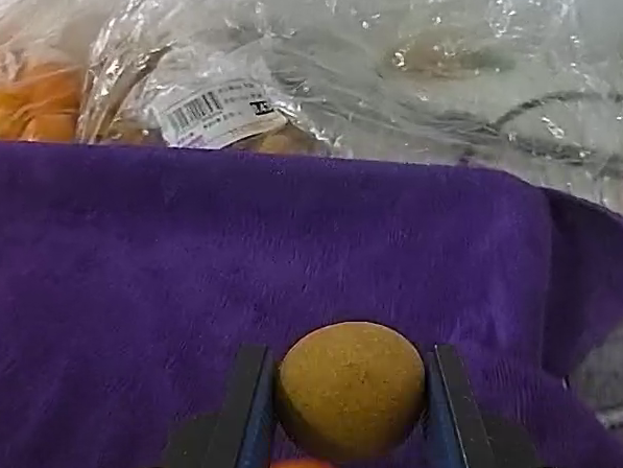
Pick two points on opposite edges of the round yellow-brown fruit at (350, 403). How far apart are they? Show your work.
Physical size ≈ 2.4 cm
Edges: (350, 322), (350, 459)
Apparent size = 459 - 322 = 137 px
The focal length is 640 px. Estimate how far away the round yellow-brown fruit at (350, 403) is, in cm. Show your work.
Depth = focal length * physical size / apparent size = 640 * 2.4 / 137 = 11.2 cm
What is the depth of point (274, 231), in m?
0.247
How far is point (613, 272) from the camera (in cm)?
21.7
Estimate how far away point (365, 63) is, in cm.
29.1
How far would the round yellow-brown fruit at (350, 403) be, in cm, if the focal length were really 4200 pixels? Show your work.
Depth = focal length * physical size / apparent size = 4200 * 2.4 / 137 = 73.6 cm
